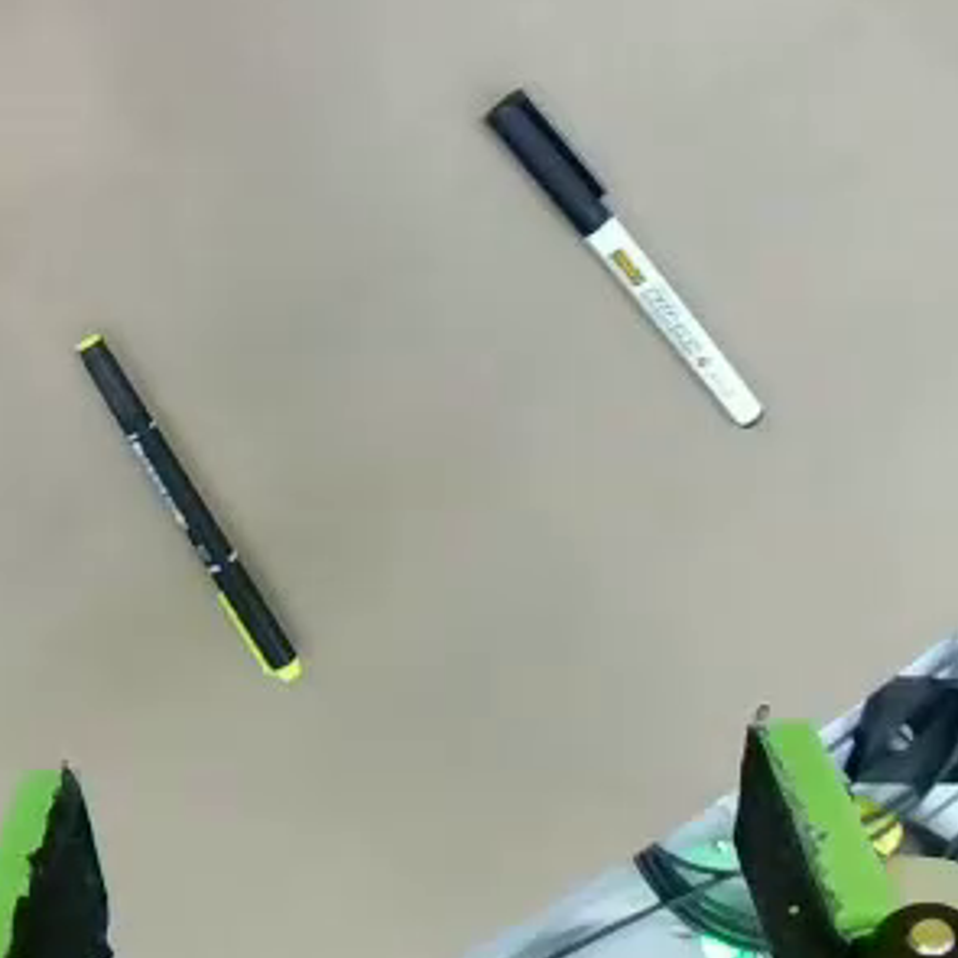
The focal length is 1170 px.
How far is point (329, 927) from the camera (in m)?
0.437
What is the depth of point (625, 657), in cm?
41.6
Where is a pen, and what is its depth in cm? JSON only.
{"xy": [186, 508], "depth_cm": 38.1}
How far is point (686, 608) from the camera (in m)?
0.413
